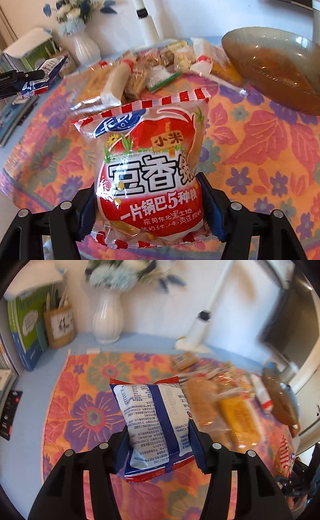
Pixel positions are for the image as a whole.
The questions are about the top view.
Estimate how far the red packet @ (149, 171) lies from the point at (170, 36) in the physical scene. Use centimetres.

Roughly 53.5 centimetres.

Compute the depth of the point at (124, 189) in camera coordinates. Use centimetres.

Roughly 7.8 centimetres.

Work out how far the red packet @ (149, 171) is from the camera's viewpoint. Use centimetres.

Roughly 8.0 centimetres.

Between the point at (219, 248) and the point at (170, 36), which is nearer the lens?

The point at (219, 248).

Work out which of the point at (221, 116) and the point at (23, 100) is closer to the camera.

The point at (221, 116).

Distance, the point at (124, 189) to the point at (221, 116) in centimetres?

Roughly 18.0 centimetres.

